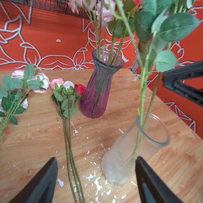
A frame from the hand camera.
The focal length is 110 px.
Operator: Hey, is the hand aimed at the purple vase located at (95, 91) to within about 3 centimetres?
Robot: Nope
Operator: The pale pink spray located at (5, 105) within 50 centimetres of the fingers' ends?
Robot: Yep
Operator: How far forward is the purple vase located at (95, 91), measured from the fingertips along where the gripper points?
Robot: 28.2 centimetres
